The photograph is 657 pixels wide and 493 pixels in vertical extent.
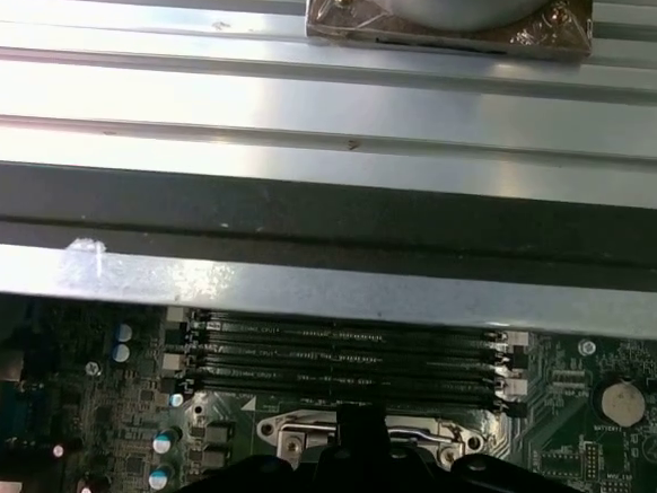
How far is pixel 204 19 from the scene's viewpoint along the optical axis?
25.6 centimetres

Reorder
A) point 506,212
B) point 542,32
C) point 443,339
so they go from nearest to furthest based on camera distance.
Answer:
point 506,212 < point 443,339 < point 542,32

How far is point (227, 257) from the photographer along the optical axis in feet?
0.206

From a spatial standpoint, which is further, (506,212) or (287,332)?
(287,332)

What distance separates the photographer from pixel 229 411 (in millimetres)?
202

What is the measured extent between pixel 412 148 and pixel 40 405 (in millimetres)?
223

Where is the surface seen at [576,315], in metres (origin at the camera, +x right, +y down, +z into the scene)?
(0.035, 0.010, 0.062)

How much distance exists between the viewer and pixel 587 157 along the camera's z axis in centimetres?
24.8

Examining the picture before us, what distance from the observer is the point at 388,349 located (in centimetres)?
20.5

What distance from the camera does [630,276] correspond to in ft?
0.204

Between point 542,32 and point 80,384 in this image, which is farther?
point 542,32

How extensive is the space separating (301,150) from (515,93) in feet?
0.412

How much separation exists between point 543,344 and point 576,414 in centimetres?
3.5

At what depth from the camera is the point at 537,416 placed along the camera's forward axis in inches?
7.97

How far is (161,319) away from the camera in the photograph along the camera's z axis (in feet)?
0.679

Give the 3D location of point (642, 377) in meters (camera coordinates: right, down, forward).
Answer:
(0.147, 0.061, 0.205)

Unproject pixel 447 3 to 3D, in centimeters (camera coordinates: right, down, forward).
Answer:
(6.2, -12.7, 23.3)

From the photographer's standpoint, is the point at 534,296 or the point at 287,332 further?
the point at 287,332

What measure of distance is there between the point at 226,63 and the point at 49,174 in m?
0.211

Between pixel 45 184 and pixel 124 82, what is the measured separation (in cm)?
21.7

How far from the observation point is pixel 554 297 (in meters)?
0.062

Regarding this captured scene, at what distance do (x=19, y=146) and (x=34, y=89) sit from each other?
33 millimetres

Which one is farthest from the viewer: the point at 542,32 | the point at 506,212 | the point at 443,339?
the point at 542,32
